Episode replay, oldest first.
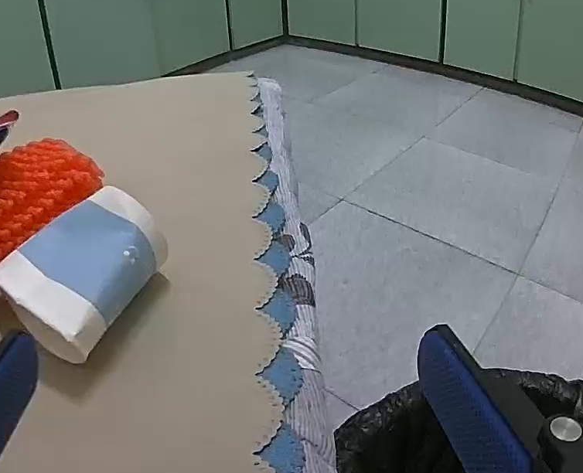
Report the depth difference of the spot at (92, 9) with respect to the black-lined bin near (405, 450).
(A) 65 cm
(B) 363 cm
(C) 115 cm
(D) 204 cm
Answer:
(C) 115 cm
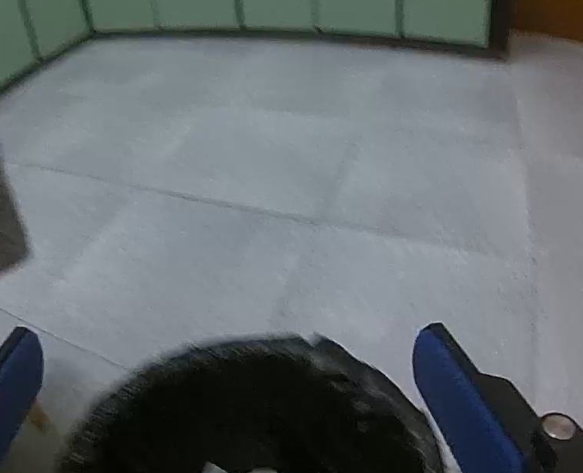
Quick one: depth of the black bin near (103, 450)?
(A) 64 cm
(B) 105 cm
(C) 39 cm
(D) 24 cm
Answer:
(C) 39 cm
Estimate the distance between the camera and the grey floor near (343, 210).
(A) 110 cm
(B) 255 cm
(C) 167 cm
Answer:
(A) 110 cm
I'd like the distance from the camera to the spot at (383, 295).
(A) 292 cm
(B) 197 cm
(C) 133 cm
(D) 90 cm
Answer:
(D) 90 cm
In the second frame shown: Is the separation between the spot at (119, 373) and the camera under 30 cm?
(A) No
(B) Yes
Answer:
(A) No
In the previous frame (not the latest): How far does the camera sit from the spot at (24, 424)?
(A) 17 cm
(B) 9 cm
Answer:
(A) 17 cm
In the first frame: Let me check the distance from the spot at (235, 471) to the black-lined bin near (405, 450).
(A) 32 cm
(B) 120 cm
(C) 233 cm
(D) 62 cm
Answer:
(A) 32 cm
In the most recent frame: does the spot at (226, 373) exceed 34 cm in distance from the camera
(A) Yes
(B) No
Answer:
(A) Yes
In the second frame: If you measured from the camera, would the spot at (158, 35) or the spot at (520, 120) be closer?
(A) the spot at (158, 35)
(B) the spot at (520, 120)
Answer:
(B) the spot at (520, 120)
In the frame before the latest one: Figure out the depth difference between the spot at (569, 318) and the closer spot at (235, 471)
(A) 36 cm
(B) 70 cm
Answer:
(B) 70 cm
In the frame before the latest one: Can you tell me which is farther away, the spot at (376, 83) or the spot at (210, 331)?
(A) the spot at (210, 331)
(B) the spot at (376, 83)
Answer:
(B) the spot at (376, 83)
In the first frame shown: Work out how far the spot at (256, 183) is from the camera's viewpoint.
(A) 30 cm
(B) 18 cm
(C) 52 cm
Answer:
(A) 30 cm
